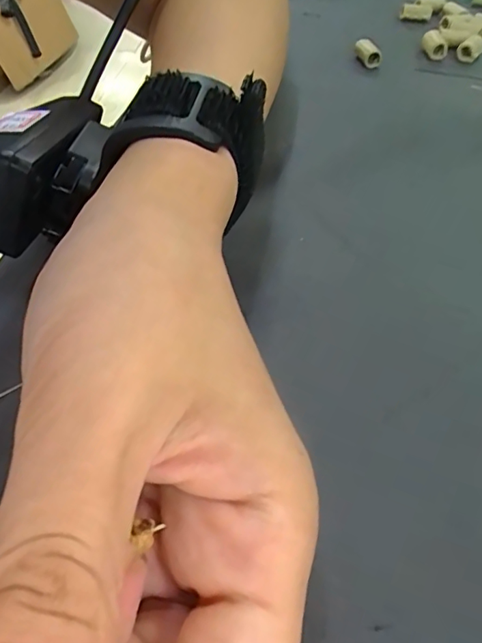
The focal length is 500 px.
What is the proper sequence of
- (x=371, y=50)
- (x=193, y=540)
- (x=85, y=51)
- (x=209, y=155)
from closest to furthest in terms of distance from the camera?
(x=193, y=540) < (x=209, y=155) < (x=371, y=50) < (x=85, y=51)

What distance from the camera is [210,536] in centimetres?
8.4

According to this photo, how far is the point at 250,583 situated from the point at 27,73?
214.8 cm

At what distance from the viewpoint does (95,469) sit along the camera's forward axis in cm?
7.0

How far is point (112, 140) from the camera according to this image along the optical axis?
14.1 cm

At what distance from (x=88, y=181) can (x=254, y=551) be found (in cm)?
12.0

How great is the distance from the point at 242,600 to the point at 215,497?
0.016m

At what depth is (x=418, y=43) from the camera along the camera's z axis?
0.333 meters

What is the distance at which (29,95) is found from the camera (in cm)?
184.3

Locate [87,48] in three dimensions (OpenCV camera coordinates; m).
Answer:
(-0.573, -1.022, 1.853)

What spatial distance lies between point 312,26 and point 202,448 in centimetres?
39.5

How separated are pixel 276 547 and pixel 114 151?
0.113m

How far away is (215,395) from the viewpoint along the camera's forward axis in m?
0.088

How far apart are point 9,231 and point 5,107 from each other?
1947 millimetres

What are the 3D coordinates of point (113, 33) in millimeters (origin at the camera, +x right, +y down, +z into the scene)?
(-56, -127, 218)

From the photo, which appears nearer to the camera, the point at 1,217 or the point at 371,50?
the point at 1,217

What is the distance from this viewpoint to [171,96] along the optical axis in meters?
0.141

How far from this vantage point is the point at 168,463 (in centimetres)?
8.6

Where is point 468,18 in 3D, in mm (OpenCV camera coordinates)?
(155, -206, 338)

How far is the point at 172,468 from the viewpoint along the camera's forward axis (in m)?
0.086

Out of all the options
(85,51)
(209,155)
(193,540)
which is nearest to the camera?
(193,540)

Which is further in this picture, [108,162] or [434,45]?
[434,45]

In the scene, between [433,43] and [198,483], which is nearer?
[198,483]
